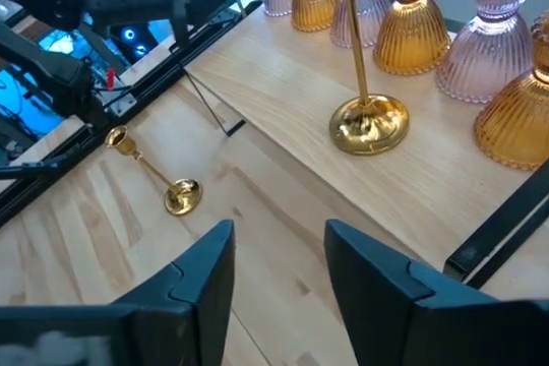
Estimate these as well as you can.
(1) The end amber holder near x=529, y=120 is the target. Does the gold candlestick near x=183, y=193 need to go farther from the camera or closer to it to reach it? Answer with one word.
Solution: Closer.
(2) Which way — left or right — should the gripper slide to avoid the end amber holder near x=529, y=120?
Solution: Left.
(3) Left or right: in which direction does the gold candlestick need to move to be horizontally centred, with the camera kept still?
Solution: Right.
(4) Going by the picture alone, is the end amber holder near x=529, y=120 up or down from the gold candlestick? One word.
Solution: Up.
